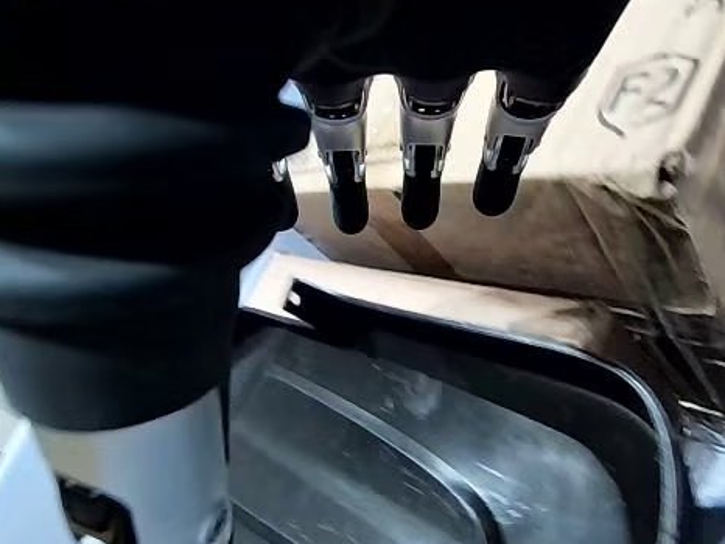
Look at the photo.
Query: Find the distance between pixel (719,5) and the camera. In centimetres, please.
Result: 13.9 centimetres
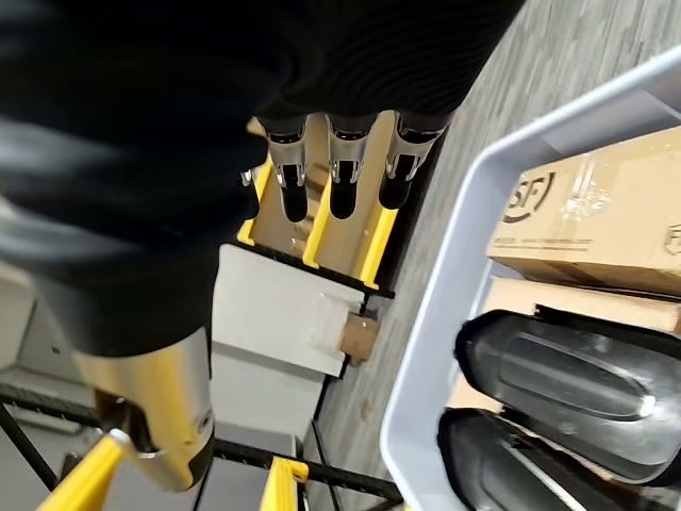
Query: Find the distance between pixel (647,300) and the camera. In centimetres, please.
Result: 30.2 centimetres
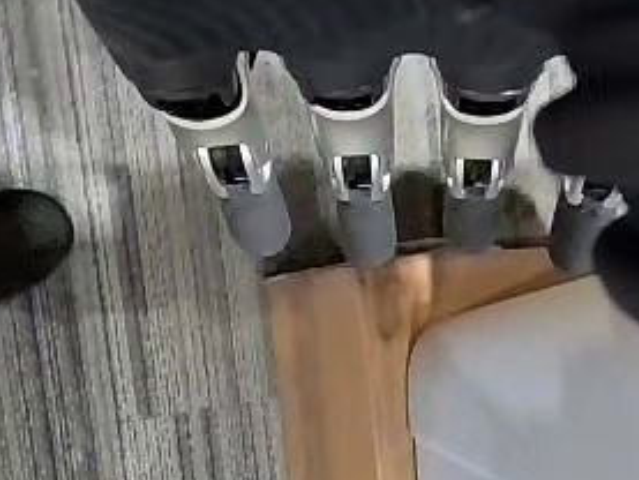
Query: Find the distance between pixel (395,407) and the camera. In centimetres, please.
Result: 42.1 centimetres
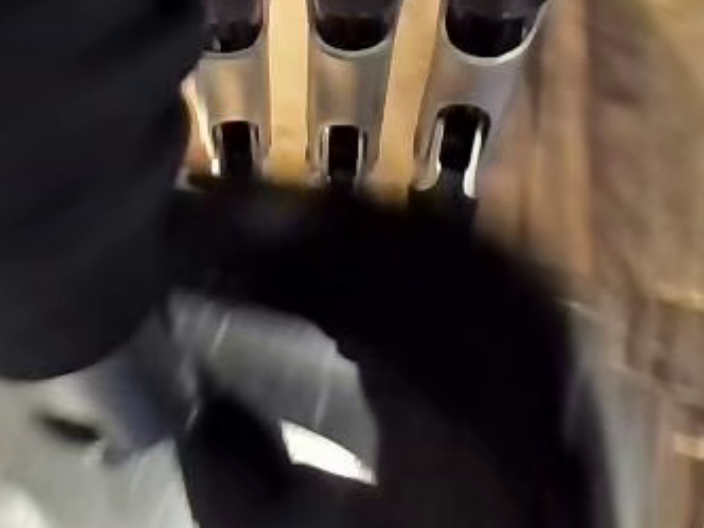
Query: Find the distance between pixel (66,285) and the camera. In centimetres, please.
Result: 7.4 centimetres
